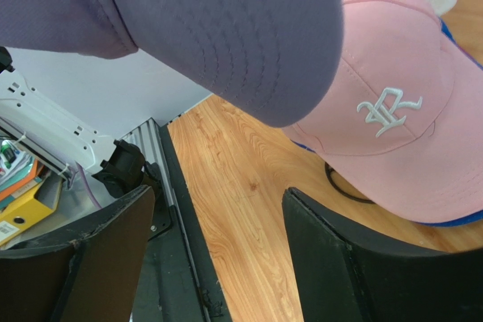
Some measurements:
[INFO] tool tip to the pink hat: 20.0 centimeters.
